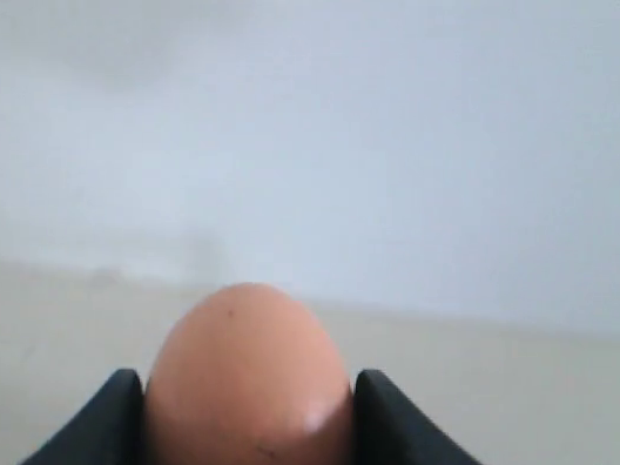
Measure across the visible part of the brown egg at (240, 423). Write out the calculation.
Real size: about 3.7 cm
Endpoints: (145, 423), (351, 423)
Size in the image = 351 - 145 = 206 px
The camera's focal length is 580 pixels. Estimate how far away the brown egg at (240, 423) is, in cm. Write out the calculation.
Distance from the camera = focal length * real size / size in the image = 580 * 3.7 / 206 = 10.4 cm
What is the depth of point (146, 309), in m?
0.392
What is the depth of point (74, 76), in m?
0.311
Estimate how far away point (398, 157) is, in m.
0.318
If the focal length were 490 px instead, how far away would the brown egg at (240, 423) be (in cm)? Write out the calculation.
Distance from the camera = focal length * real size / size in the image = 490 * 3.7 / 206 = 8.8 cm
